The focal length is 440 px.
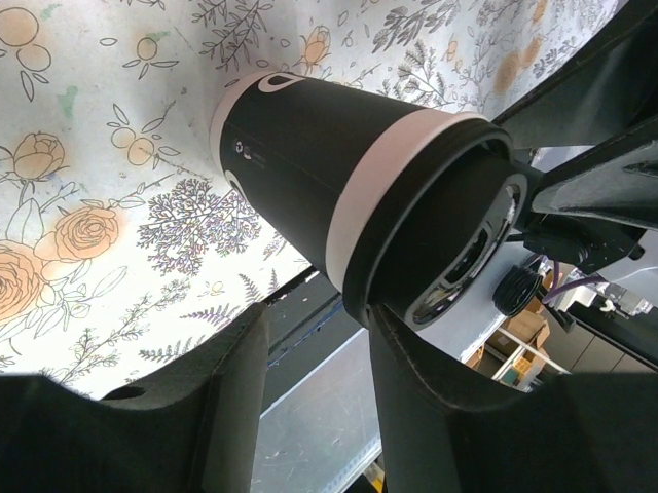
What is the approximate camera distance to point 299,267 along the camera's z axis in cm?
32.0

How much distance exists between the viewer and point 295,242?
6.79 inches

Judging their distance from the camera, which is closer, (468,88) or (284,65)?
(284,65)

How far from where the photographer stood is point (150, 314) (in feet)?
0.791

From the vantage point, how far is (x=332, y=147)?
6.10 inches

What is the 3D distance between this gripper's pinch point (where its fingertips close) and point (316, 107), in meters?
0.077

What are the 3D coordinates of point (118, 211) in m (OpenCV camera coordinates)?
(-0.094, -0.016, 0.197)

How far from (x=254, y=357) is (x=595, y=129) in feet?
0.651

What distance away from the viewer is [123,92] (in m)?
0.174

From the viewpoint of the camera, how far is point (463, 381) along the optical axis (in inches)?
3.14

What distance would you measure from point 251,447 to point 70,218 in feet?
0.427

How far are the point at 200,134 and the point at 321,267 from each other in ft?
0.314

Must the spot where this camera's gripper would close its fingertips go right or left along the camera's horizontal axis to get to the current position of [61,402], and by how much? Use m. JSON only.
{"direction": "left", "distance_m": 0.020}

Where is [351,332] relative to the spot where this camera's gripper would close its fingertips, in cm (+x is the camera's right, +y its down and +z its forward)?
(2.4, 6.3, 28.1)

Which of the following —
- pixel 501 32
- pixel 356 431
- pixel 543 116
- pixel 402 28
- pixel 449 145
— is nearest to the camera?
pixel 449 145

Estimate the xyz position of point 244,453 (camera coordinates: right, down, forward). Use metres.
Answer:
(-0.020, 0.048, 0.101)

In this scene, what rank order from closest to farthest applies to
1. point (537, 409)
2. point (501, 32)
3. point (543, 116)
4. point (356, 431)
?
point (537, 409) < point (543, 116) < point (501, 32) < point (356, 431)

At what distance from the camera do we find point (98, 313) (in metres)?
0.217

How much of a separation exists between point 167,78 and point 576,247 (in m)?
0.355

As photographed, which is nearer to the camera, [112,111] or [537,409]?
[537,409]

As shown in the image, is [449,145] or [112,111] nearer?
[449,145]

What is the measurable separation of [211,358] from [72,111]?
12.5cm

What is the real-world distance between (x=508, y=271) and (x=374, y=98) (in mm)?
661

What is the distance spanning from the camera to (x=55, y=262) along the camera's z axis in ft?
0.617

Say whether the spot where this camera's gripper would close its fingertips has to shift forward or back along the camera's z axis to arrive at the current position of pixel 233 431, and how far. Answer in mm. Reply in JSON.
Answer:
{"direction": "back", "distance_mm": 60}

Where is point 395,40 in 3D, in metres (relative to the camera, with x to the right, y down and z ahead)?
(0.040, -0.126, 0.270)

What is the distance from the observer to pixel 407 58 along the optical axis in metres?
0.288
